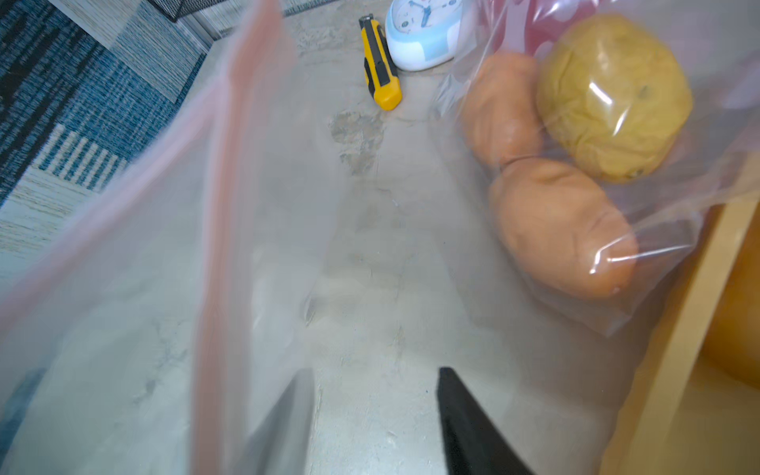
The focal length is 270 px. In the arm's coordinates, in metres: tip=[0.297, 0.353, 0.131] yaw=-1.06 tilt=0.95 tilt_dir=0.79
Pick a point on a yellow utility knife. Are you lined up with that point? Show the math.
Yellow utility knife: pixel (380, 73)
Spot straight below the gripper: (434, 379)
Offset right in the image: about -0.032 m
Offset up in the image: about 0.289 m
Image right, in the arm's axes = (cos(yaw), sin(yaw)) = (cos(-1.06), sin(-1.06)) = (0.489, -0.872)
Image up, in the arm's axes = (-sin(yaw), cos(yaw)) = (0.872, 0.489)
Move = offset right * image right + offset up * image up = -0.032 * (0.489, -0.872) + 0.289 * (0.872, 0.489) = (0.236, 0.169) m
New position = tip + move = (0.297, 0.353) + (0.236, 0.169) = (0.533, 0.522) m
Length of the move = sqrt(0.236^2 + 0.169^2) = 0.290 m
Lined up (within 0.02 m)? 0.290 >= 0.02, so no
